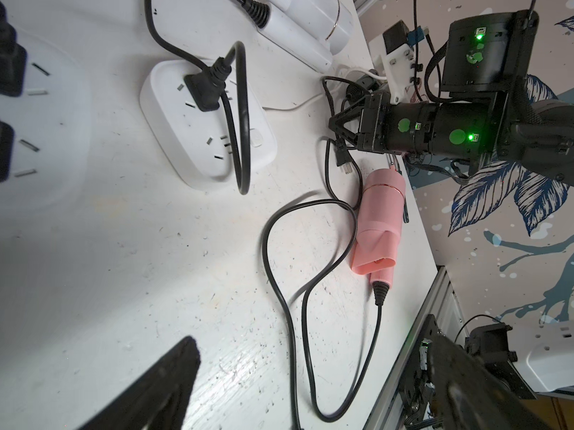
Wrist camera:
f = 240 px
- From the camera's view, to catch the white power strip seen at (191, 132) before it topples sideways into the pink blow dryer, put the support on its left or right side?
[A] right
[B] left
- [A] right
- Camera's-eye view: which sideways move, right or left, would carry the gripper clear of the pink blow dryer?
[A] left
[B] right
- [A] left
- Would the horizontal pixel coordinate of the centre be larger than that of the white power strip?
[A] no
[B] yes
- [B] yes
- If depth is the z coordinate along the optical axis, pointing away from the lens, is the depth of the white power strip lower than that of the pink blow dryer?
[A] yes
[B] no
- [A] yes
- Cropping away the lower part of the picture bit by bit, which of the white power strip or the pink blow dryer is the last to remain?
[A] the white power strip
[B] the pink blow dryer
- [A] the white power strip
